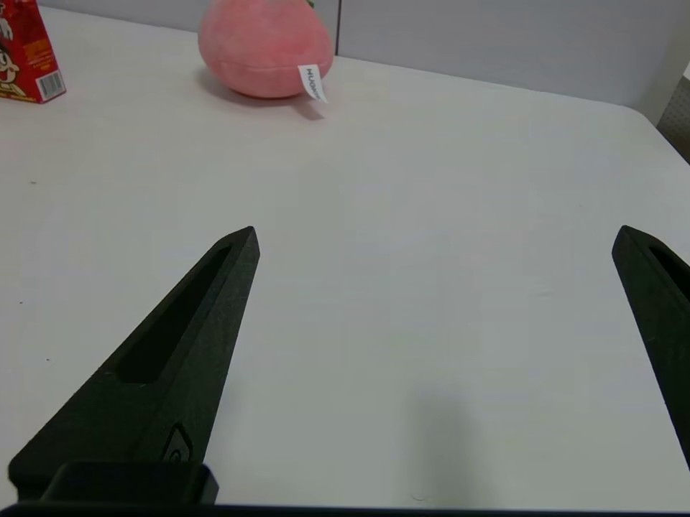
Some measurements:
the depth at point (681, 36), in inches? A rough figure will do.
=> 20 in
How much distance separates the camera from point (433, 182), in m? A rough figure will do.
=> 0.37 m
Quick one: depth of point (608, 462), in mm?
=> 190 mm
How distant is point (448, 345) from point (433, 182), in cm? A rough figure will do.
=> 17 cm
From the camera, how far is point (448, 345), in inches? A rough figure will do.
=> 9 in
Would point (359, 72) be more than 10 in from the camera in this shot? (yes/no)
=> Yes
